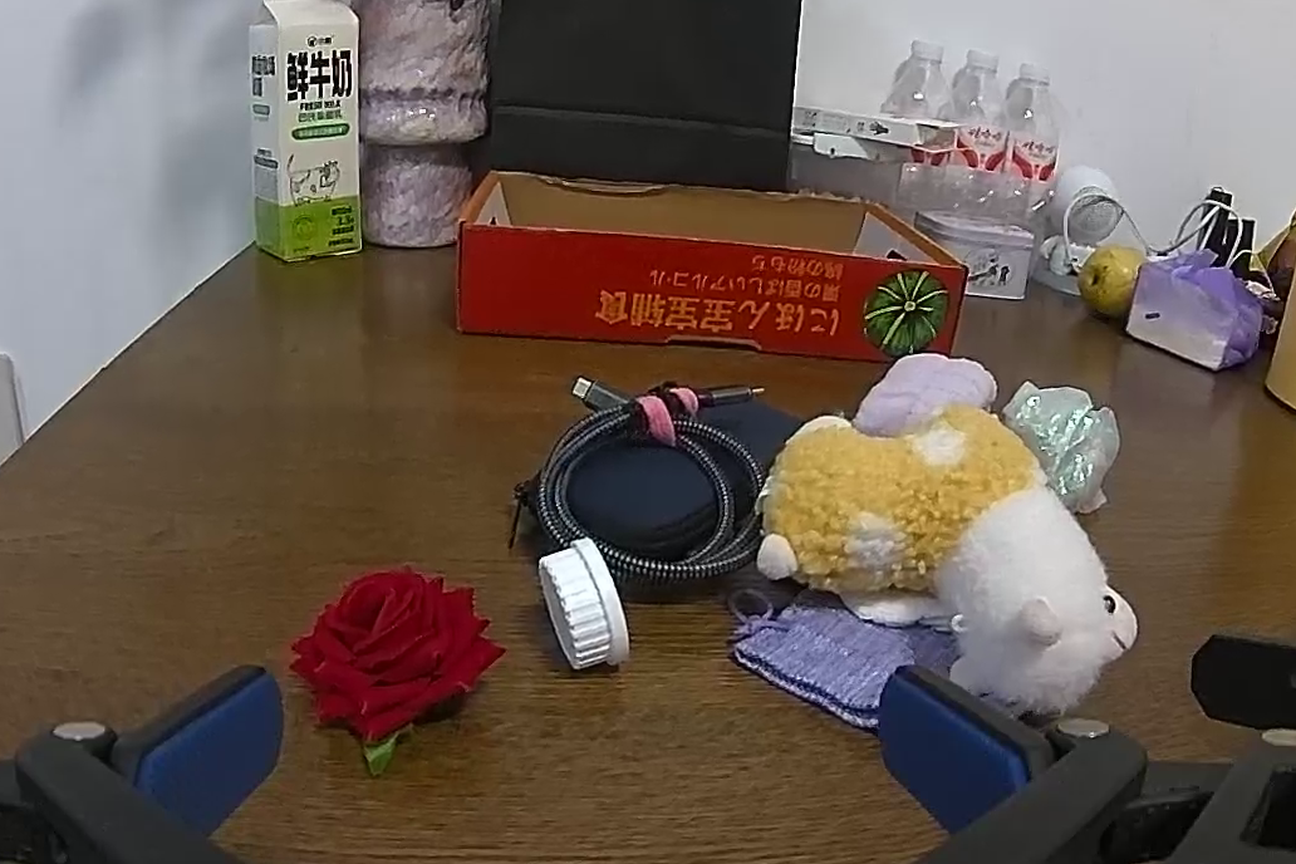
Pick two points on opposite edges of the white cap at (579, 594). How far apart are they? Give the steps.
Actual span ≈ 3.7 cm
Opposite edges: (564, 548), (603, 664)
Apparent span = √((603 − 564)² + (664 − 548)²) = 122 px
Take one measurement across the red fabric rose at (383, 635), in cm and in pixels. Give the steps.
Actual span ≈ 4.2 cm
Opposite edges: (353, 582), (428, 713)
Apparent span = √((428 − 353)² + (713 − 582)²) = 151 px
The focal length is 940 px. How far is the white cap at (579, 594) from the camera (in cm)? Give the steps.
Distance from the camera = focal length × actual span ÷ apparent span = 940 × 3.7 ÷ 122 = 28.5 cm
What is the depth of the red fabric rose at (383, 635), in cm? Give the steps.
Distance from the camera = focal length × actual span ÷ apparent span = 940 × 4.2 ÷ 151 = 26.1 cm
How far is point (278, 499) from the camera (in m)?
0.378
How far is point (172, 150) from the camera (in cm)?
84.3
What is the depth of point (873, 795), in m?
0.243
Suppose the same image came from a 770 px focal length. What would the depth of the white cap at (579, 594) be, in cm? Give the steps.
Distance from the camera = focal length × actual span ÷ apparent span = 770 × 3.7 ÷ 122 = 23.4 cm
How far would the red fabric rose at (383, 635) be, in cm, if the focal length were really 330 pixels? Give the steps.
Distance from the camera = focal length × actual span ÷ apparent span = 330 × 4.2 ÷ 151 = 9.2 cm
